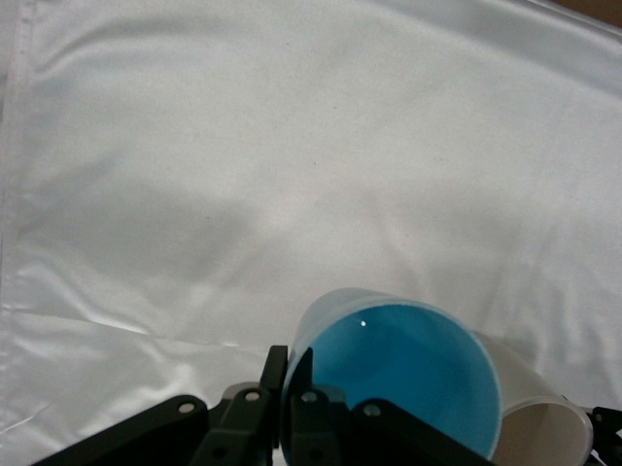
Q1. Find the cloth and give the pixel. If it isn't there, say "absent".
A1. <292, 147>

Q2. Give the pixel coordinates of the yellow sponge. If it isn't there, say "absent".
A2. absent

Q3. need distance the point at <555, 82> to the point at <40, 307>
Say it as you would aloud.
A3. Nineteen inches.

Q4. Give the pixel coordinates of any cup. If it isn't there, say "absent".
A4. <408, 368>

